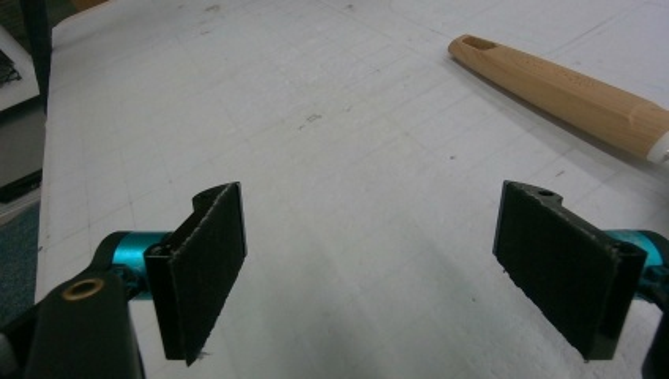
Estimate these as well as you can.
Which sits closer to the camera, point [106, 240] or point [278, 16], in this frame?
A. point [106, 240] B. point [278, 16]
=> A. point [106, 240]
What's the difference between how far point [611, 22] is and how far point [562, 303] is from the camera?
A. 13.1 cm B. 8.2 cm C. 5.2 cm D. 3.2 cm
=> A. 13.1 cm
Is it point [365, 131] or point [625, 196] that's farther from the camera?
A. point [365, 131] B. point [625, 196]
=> A. point [365, 131]
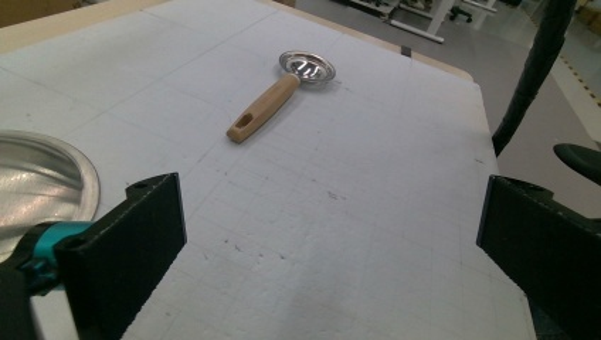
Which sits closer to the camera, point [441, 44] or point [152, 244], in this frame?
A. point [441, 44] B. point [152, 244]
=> B. point [152, 244]
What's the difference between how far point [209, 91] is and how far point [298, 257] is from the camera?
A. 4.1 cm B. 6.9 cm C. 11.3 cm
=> C. 11.3 cm
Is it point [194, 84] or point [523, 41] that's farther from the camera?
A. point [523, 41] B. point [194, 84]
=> A. point [523, 41]
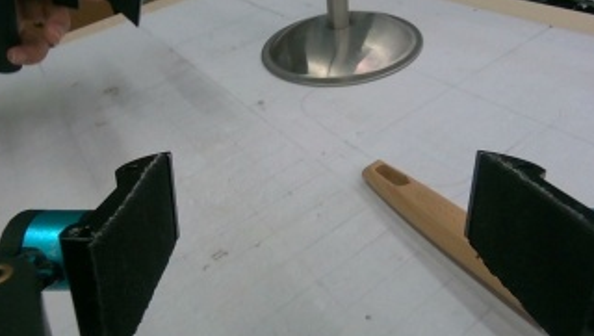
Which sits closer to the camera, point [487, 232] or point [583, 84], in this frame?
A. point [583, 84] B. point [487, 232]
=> B. point [487, 232]
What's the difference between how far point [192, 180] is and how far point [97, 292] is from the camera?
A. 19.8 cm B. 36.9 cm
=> A. 19.8 cm
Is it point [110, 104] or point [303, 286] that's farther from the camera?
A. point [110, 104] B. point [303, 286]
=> A. point [110, 104]
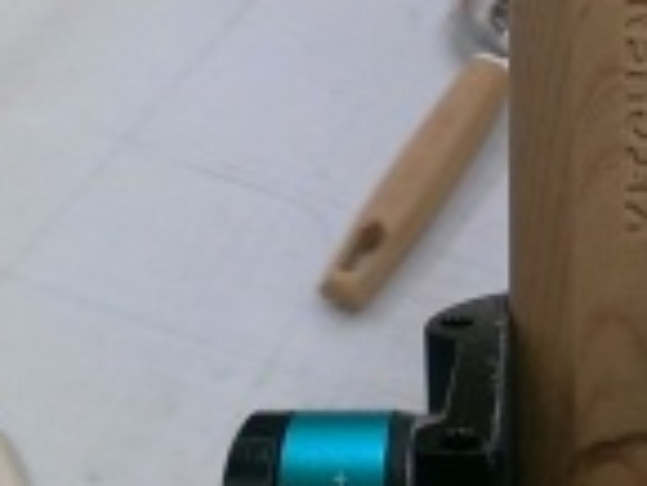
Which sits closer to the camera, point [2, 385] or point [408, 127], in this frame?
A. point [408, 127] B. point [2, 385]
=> B. point [2, 385]
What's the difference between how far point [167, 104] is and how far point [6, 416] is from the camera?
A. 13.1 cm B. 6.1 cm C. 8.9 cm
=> C. 8.9 cm
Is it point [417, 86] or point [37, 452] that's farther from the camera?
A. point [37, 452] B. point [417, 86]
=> B. point [417, 86]
